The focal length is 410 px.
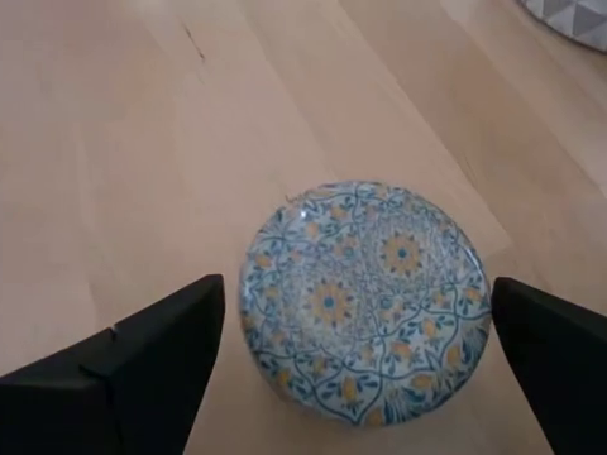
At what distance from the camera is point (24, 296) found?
0.137 m

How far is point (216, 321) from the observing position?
0.101 meters

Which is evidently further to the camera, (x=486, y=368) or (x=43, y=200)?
(x=43, y=200)

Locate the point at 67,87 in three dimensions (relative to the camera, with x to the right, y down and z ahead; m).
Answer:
(-0.098, -0.058, 0.174)

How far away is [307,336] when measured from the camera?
0.097 m

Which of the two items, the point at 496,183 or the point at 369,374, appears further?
the point at 496,183

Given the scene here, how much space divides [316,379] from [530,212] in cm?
11.3

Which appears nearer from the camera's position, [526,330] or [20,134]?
[526,330]

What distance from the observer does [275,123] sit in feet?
0.555

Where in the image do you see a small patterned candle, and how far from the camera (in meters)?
[362,301], 0.100 meters

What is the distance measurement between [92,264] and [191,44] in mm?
107

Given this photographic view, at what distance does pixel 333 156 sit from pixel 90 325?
0.103m

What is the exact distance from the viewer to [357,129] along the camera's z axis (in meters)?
0.170

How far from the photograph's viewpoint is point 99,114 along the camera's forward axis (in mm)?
168

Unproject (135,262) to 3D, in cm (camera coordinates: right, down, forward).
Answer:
(-5.7, 1.2, 14.2)

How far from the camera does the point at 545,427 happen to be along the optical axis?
0.084 m

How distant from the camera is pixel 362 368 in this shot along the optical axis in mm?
94

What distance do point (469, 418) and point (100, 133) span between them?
0.167 metres
